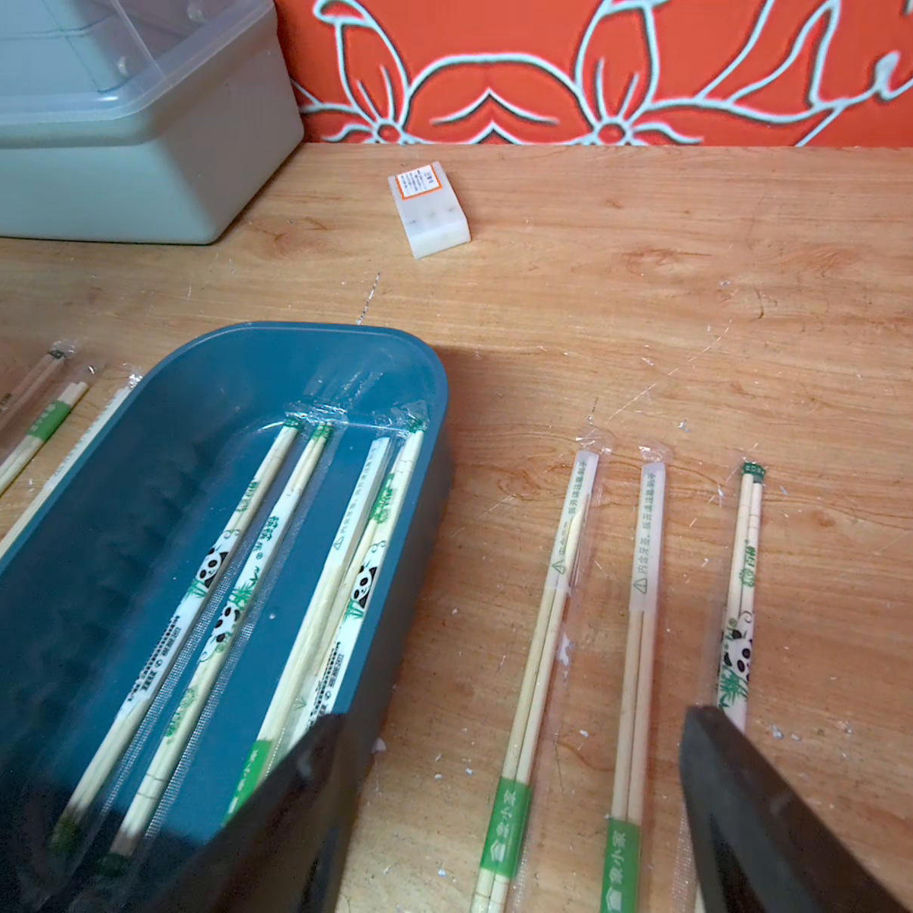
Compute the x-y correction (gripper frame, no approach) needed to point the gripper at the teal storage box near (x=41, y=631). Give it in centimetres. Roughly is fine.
20 centimeters left, then 8 centimeters down.

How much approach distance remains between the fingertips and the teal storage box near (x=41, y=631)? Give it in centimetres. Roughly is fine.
About 10 centimeters.

